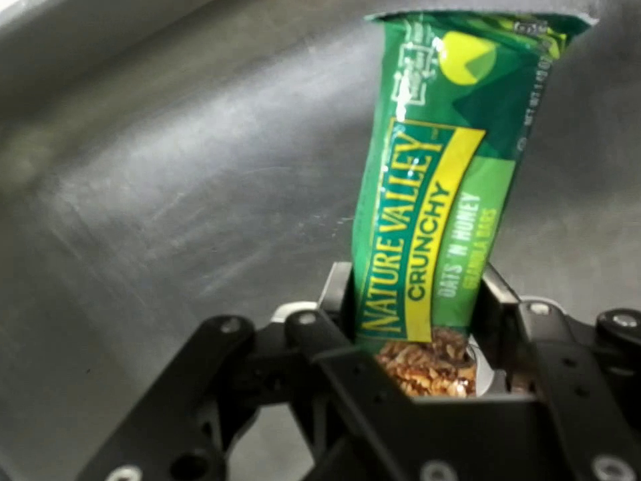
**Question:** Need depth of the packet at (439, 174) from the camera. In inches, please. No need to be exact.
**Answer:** around 5 in

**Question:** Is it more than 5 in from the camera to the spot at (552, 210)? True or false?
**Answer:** true

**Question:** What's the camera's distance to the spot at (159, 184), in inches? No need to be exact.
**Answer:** around 11 in

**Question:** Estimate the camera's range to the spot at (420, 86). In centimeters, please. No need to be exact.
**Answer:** around 11 cm

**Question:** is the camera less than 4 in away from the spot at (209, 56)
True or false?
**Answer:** false

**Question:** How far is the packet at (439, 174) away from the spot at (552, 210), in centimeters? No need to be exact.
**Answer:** around 18 cm

